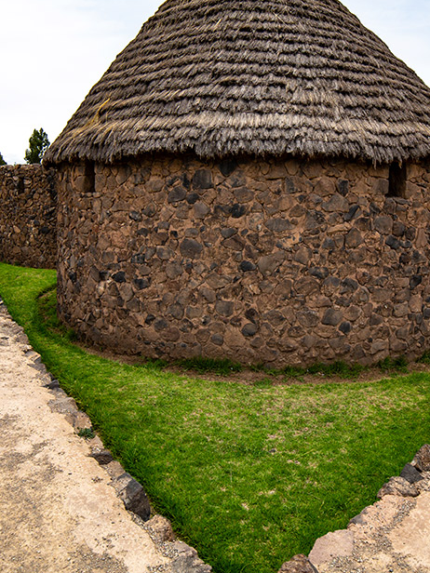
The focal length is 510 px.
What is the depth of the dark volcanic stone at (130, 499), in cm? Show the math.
Opposite edges: (120, 475), (147, 519)
True size ≈ 37.5 cm
Size in pixels = √((147 − 120)² + (519 − 475)²) = 52 px
Depth = focal length × true size / size in pixels = 510 × 37.5 / 52 = 367.8 cm
